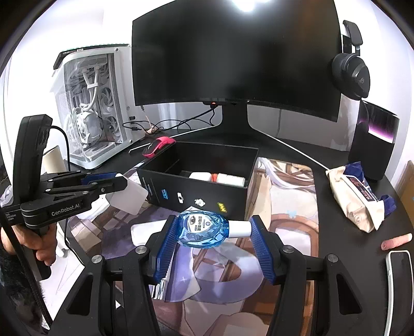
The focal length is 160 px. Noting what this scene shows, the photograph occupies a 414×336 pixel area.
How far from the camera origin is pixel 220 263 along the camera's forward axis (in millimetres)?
174

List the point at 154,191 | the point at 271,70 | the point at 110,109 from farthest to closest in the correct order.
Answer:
1. the point at 110,109
2. the point at 271,70
3. the point at 154,191

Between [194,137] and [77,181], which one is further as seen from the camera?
[194,137]

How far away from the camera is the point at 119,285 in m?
0.14

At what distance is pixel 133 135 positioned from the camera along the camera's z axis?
0.54m

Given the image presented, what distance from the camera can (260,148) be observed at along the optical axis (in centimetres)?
43.6

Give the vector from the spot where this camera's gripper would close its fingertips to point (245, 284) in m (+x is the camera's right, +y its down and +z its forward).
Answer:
(0.034, 0.081, 0.018)

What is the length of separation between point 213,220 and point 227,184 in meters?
0.08

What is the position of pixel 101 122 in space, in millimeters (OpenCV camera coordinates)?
(-471, -238, 509)

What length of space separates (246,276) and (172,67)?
1.600 ft

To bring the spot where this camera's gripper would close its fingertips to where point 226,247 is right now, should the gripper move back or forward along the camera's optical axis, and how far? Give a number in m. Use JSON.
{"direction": "forward", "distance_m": 0.063}

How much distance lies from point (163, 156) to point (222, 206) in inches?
6.20

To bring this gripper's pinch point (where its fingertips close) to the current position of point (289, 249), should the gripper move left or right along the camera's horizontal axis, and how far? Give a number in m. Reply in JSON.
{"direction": "right", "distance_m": 0.039}

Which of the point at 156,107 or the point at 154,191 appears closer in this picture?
the point at 154,191

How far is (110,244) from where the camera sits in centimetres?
19.3

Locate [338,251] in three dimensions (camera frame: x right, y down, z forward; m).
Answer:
(0.178, 0.102, 0.159)

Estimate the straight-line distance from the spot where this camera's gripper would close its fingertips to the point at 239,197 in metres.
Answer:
0.07

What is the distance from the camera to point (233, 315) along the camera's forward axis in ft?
0.39

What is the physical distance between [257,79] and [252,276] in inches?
14.43

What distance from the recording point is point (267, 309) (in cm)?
11.7

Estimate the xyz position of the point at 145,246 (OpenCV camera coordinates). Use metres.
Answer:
(-0.038, 0.037, 0.076)

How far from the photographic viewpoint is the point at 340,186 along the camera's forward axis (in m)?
0.24

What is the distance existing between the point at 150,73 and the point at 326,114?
49.6 centimetres

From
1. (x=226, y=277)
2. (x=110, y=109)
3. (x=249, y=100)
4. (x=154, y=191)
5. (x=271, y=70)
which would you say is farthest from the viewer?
(x=110, y=109)

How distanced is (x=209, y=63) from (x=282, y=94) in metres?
0.19

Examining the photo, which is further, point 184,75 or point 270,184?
point 184,75

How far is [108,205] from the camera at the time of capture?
0.882 ft
